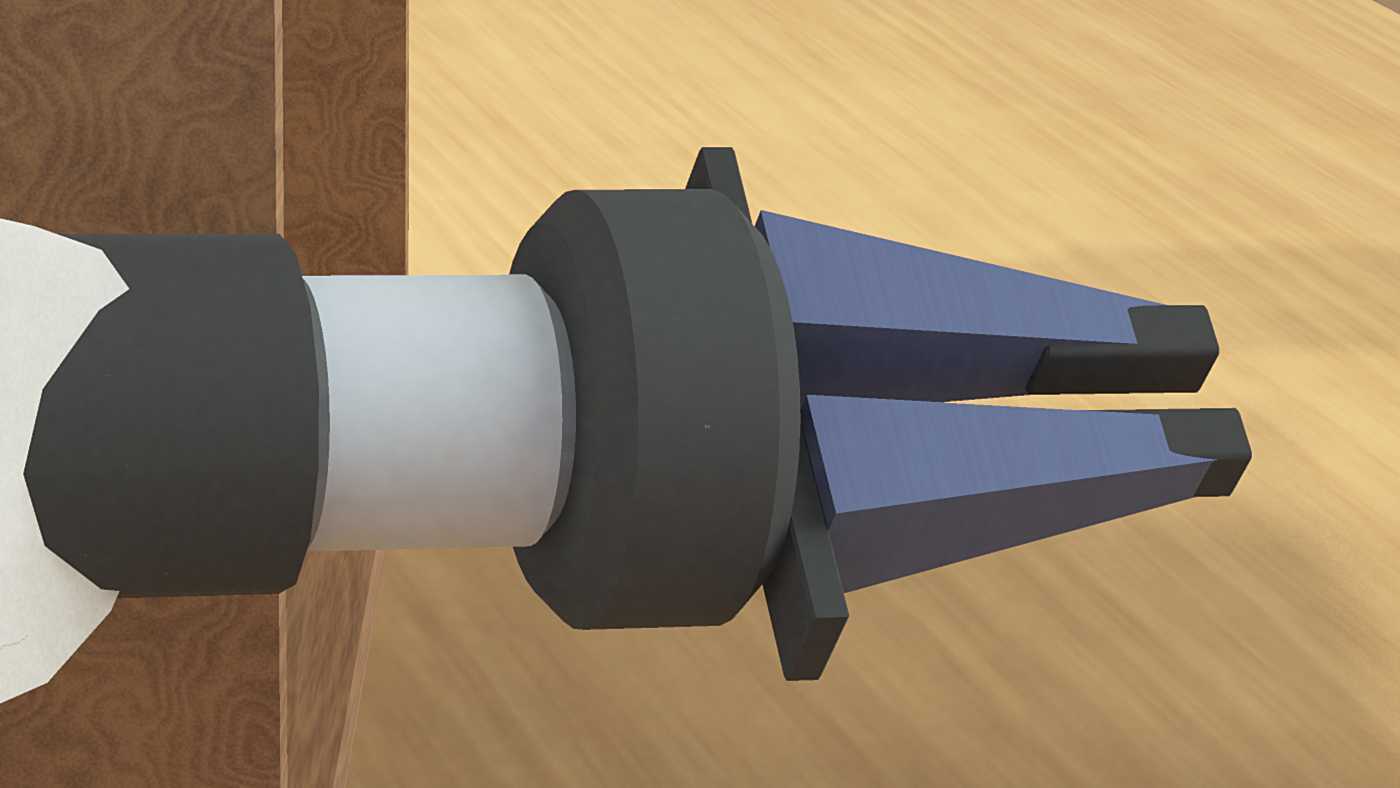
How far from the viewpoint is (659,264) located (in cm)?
69.9

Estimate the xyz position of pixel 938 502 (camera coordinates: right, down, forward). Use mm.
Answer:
(36, 16, 716)

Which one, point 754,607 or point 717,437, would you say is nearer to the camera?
point 717,437

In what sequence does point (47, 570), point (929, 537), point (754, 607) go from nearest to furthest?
point (47, 570), point (929, 537), point (754, 607)

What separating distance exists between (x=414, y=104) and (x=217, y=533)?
33.47 inches

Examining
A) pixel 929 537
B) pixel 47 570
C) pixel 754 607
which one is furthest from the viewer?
pixel 754 607

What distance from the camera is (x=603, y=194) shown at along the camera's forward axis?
2.344 ft

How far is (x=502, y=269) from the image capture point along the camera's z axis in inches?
52.95

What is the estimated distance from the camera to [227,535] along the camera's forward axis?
26.95 inches

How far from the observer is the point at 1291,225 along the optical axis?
1.407 meters

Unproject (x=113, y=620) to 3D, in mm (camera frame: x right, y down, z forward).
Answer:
(-97, 38, 783)

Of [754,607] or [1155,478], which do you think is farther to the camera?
[754,607]

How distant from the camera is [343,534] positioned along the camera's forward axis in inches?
27.57

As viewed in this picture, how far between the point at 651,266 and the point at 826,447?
40 millimetres

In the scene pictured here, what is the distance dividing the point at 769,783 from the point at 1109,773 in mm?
72

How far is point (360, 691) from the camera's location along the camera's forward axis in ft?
3.354

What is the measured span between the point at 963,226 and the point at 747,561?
2.303 ft

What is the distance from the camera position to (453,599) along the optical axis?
1.084 m

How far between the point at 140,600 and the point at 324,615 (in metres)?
0.248

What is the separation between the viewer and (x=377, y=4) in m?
1.151

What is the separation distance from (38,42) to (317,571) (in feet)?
1.046

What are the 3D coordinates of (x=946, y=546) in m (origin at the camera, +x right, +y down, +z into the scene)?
(0.038, 0.024, 0.728)

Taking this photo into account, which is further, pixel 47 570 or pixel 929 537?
pixel 929 537
